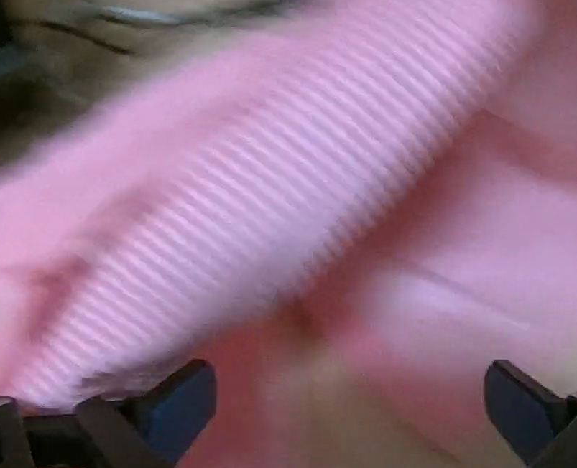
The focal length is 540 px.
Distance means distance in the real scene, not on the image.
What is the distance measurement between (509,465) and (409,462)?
0.04 metres

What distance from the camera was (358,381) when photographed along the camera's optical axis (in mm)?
202

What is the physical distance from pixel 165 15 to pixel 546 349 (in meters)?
0.48

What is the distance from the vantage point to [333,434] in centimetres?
18.6

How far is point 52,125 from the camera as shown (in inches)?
16.79

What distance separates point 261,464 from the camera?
0.594 feet

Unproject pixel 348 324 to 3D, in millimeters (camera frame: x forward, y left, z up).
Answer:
(225, -25, -38)

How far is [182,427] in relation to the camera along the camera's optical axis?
0.12m

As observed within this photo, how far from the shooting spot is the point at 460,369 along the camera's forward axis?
19.9cm

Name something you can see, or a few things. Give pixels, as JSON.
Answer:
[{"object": "pink garment", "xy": [275, 195]}]

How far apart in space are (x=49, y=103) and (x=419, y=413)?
43.3cm

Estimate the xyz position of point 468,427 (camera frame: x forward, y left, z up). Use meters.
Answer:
(0.178, -0.064, -0.070)

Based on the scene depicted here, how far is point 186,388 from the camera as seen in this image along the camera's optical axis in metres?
0.12

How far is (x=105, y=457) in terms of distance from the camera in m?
0.08
